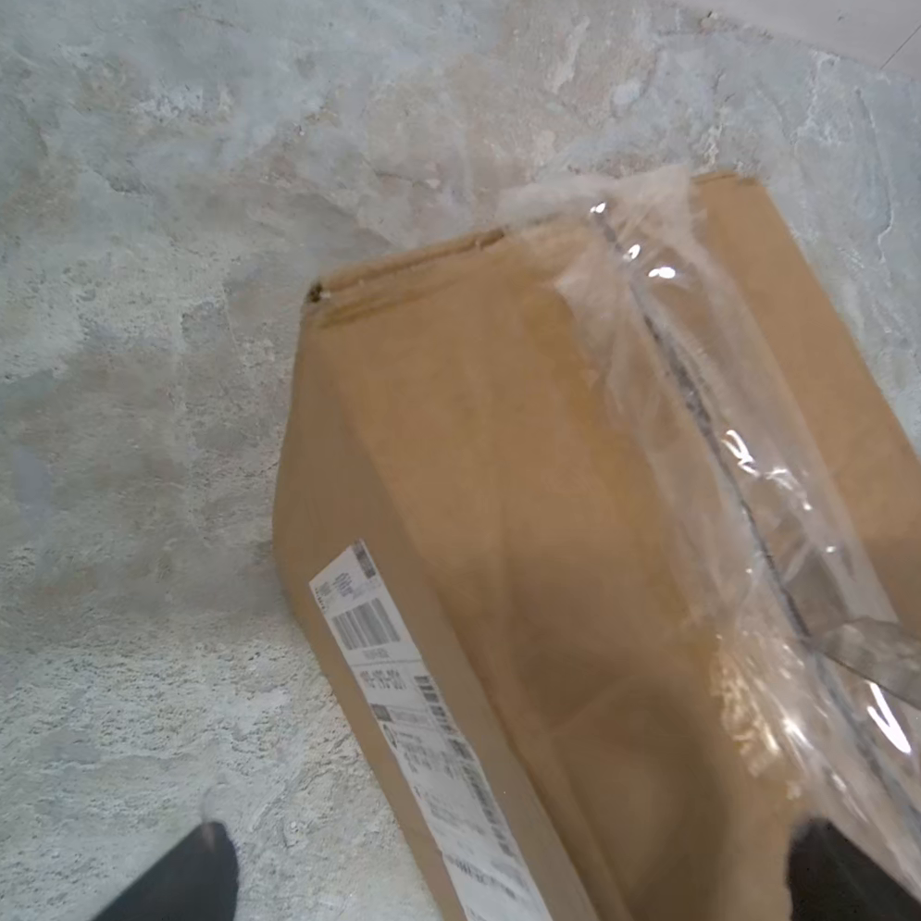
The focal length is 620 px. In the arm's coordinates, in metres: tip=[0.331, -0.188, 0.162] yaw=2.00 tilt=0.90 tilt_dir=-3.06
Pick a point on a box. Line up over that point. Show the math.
Box: pixel (518, 648)
Spot straight below the gripper: (340, 796)
Error right in the picture ≈ 0.001 m
Error up in the picture ≈ 0.028 m
Picture right, in the arm's axes = (cos(yaw), sin(yaw)) = (cos(2.00), sin(2.00)) = (-0.416, 0.909)
Picture up, in the arm's axes = (-sin(yaw), cos(yaw)) = (-0.909, -0.416)
Move = error right · picture right + error up · picture up = 0.001 · (-0.416, 0.909) + 0.028 · (-0.909, -0.416) = (-0.026, -0.011) m
New position = tip + move = (0.331, -0.188) + (-0.026, -0.011) = (0.305, -0.199) m
Length of the move = √((-0.026)² + (-0.011)²) = 0.028 m
Lined up before the move (within 0.02 m)? 0.028 ≥ 0.02, so no
